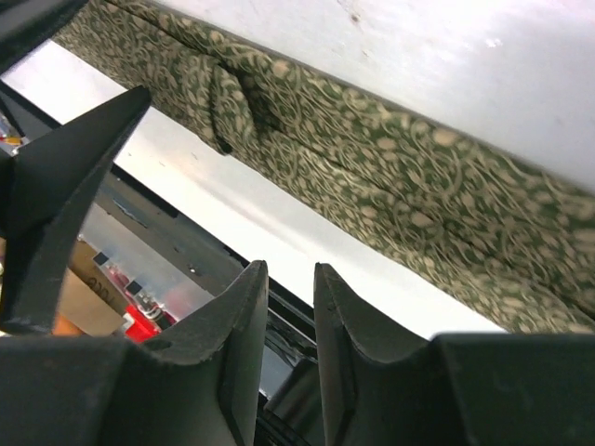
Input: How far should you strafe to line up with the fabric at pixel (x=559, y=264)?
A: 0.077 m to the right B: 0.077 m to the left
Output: A
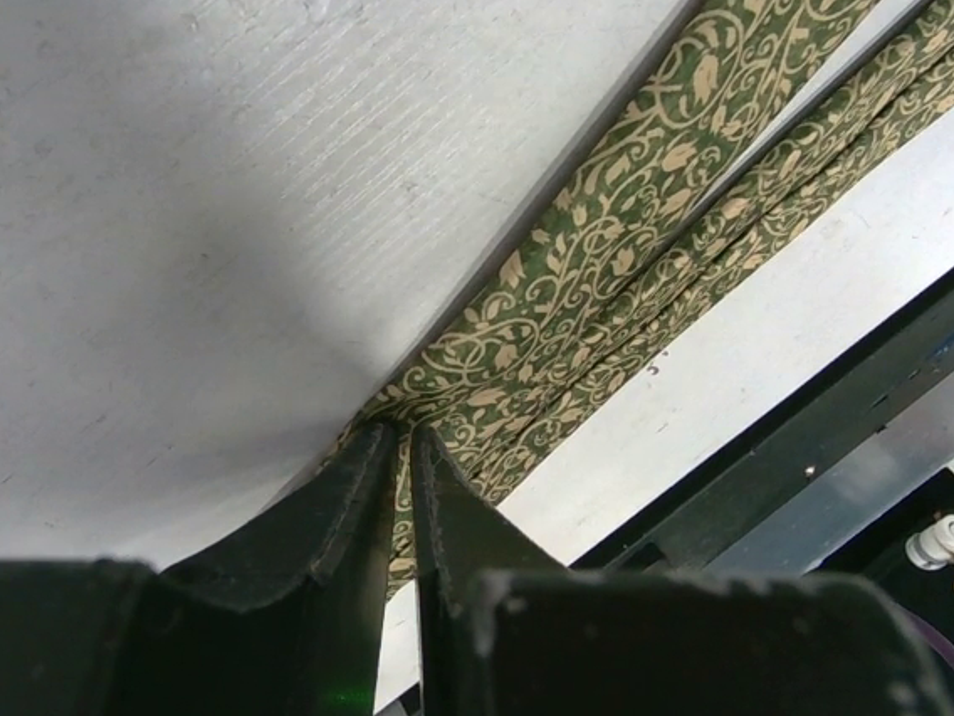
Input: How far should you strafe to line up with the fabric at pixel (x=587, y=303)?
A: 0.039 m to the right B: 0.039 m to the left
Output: A
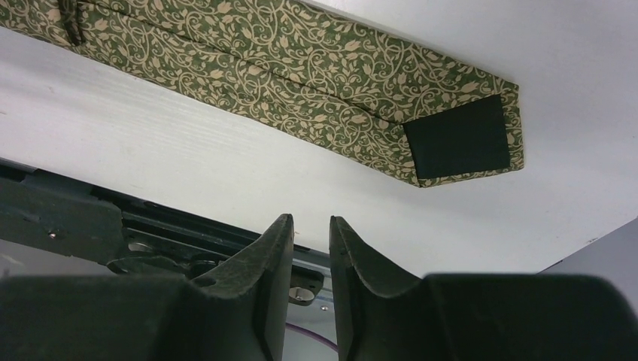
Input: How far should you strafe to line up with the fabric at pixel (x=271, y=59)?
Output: 0.020 m to the left.
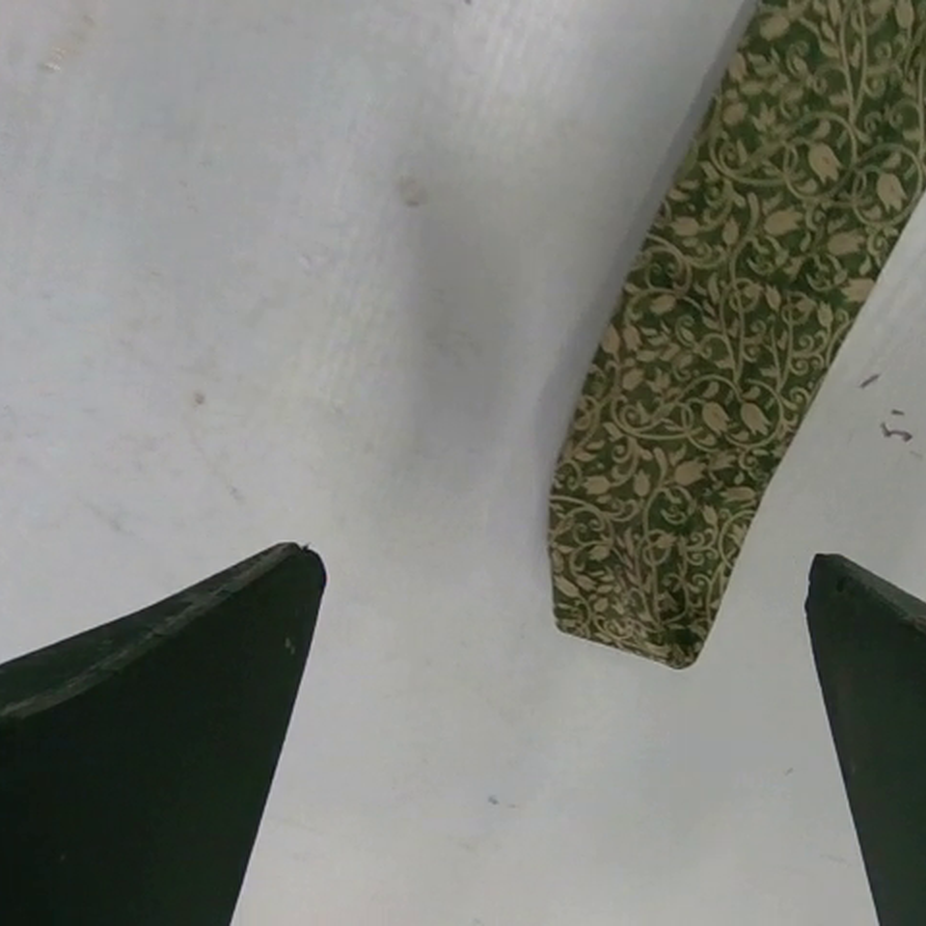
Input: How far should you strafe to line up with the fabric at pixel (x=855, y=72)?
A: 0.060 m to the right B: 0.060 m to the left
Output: A
